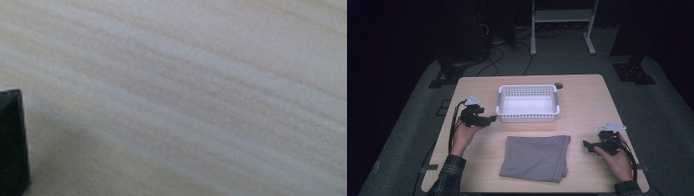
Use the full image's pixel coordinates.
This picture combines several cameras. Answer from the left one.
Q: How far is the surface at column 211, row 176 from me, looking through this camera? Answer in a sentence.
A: The picture puts the surface at column 211, row 176 at a depth of 9.9 cm.
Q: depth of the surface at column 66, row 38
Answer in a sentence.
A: The surface at column 66, row 38 sits 11.5 cm from the camera.
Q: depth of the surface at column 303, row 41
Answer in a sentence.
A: The surface at column 303, row 41 is at a depth of 11.3 cm.
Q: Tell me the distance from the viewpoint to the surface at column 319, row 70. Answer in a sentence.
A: Along the camera's viewing axis, the surface at column 319, row 70 is 11.0 cm out.
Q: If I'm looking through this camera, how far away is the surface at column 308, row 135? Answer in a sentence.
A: The z-distance from the camera to the surface at column 308, row 135 is 10.2 cm.
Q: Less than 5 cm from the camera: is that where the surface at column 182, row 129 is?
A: no
